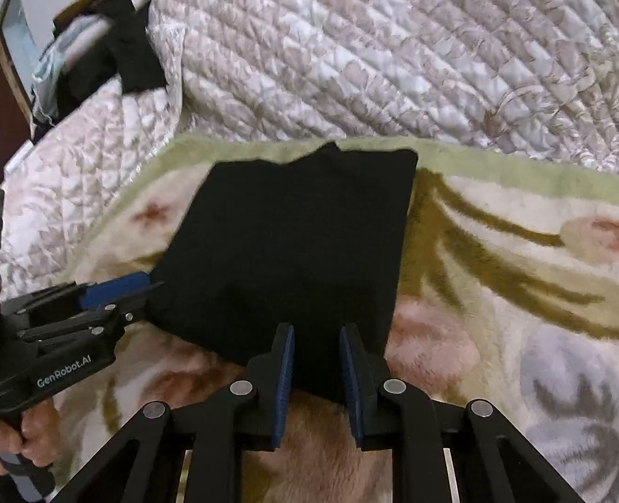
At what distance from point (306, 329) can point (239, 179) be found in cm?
17.1

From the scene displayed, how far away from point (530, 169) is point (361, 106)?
214 millimetres

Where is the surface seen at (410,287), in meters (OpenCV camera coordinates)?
(0.066, 0.023, 0.179)

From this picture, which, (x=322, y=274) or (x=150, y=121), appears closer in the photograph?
(x=322, y=274)

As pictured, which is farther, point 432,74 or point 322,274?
point 432,74

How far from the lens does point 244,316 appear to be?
0.517ft

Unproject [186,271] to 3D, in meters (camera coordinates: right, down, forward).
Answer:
(-0.093, 0.015, 0.204)

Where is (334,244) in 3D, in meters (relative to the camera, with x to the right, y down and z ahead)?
(0.015, -0.004, 0.172)

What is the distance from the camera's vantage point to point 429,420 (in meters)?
0.06

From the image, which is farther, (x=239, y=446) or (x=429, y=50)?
(x=429, y=50)

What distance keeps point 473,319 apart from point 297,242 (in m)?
0.12

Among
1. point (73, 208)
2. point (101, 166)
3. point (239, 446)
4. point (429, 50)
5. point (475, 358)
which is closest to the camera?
point (239, 446)

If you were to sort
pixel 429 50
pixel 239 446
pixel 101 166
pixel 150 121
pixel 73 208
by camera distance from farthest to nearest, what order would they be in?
1. pixel 150 121
2. pixel 101 166
3. pixel 73 208
4. pixel 429 50
5. pixel 239 446

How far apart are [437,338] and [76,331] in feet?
0.65

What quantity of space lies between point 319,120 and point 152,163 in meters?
0.26

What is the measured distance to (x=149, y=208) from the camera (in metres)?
0.33

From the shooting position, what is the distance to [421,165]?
256mm

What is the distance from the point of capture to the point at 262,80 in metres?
0.35

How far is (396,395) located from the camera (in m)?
0.07

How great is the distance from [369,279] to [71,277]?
1.162 ft

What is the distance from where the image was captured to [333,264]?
0.533ft

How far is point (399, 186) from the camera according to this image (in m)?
0.20

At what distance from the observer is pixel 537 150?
254 mm
